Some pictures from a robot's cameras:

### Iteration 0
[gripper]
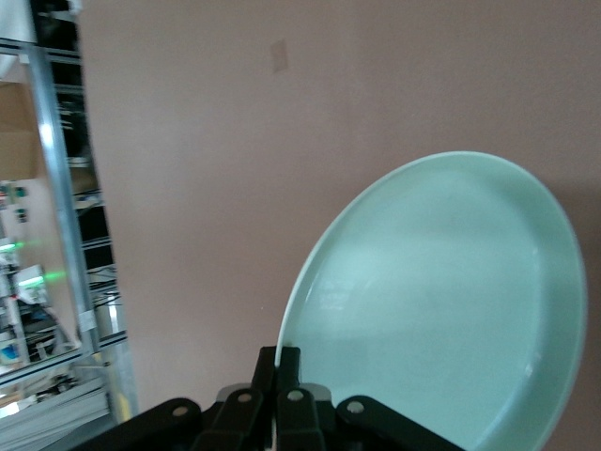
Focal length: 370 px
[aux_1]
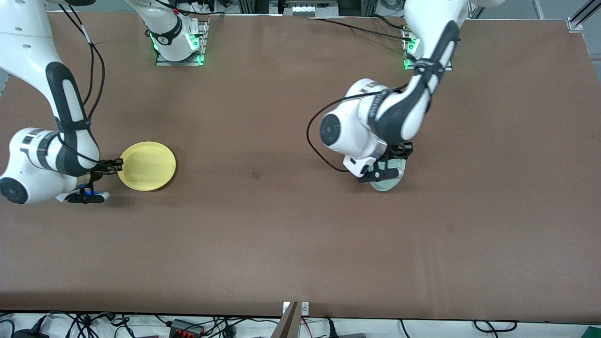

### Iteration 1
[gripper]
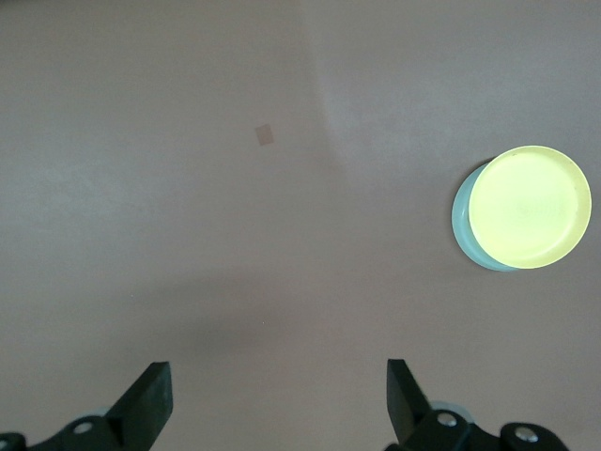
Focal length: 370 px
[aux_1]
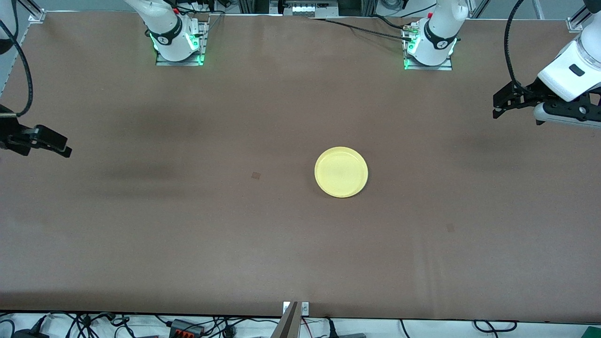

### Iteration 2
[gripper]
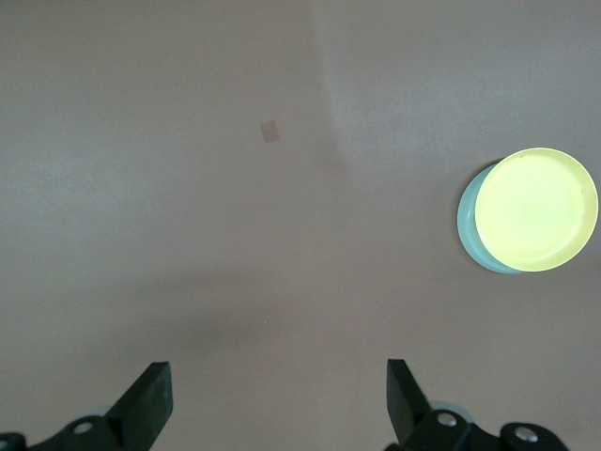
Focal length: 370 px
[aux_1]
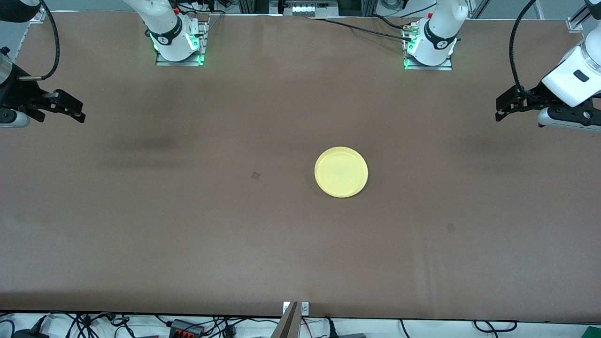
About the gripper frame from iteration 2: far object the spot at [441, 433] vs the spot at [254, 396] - the spot at [254, 396]
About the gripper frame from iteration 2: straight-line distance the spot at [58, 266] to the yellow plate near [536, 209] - 764 mm
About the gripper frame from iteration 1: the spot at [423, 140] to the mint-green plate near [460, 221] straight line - 140 mm
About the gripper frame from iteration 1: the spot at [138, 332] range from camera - 607 mm
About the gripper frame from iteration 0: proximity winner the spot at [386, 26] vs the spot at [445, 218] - the spot at [445, 218]
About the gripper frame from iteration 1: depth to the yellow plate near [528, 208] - 556 mm
